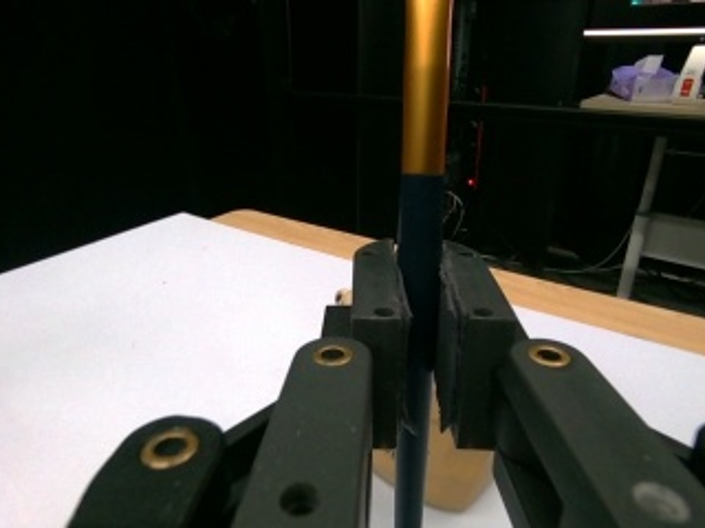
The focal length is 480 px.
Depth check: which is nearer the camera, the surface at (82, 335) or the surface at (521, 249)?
surface at (82, 335)
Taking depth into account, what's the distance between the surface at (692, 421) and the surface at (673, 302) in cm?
176.8
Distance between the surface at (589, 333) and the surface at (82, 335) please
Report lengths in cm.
39.2
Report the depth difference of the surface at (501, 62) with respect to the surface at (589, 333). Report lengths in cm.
124.8
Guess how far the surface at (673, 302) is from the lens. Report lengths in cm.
172.5
